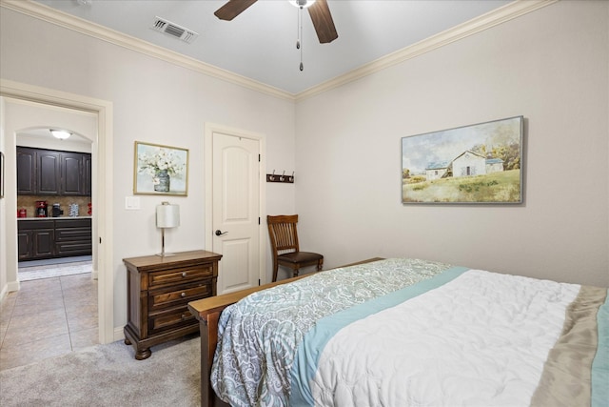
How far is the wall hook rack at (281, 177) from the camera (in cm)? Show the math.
Endpoints: (265, 175), (294, 177)
Actual span ≈ 39.4 cm
Apparent span = √((294 - 265)² + (177 - 175)²) = 29 px
Focal length ≈ 290 px
Distance from the camera = focal length × actual span / apparent span = 290 × 39.4 / 29 = 394.0 cm
